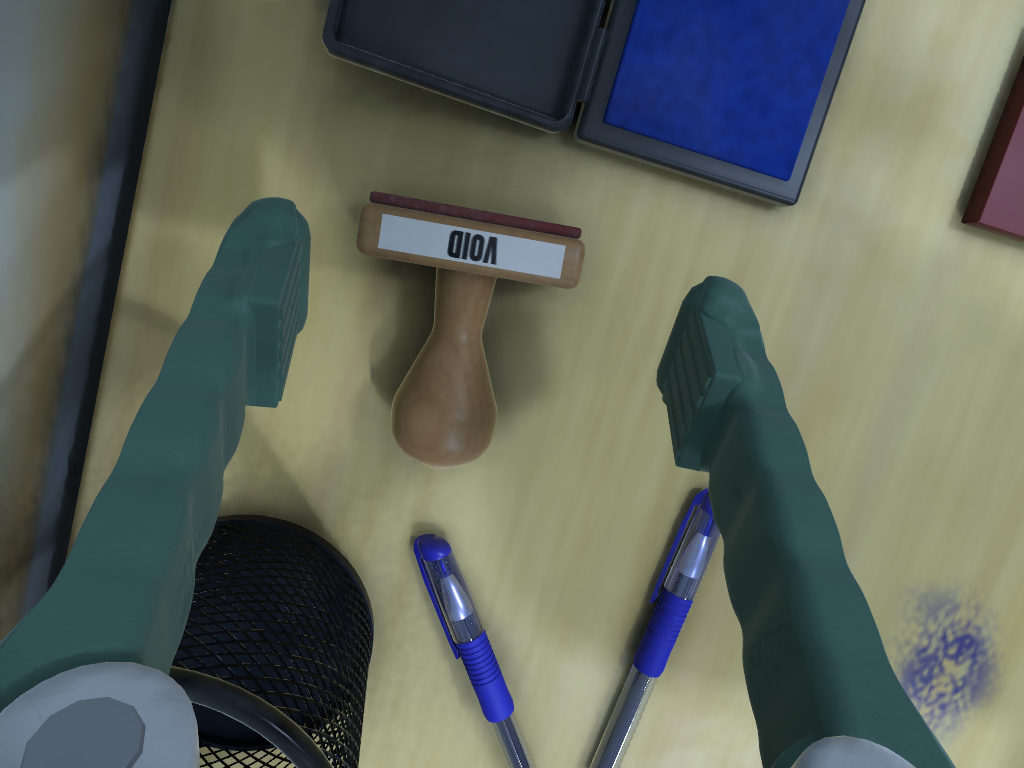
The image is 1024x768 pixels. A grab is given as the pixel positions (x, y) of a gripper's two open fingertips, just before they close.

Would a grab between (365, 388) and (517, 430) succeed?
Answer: Yes

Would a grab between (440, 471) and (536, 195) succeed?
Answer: Yes

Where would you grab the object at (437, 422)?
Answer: [[359, 345], [599, 315]]

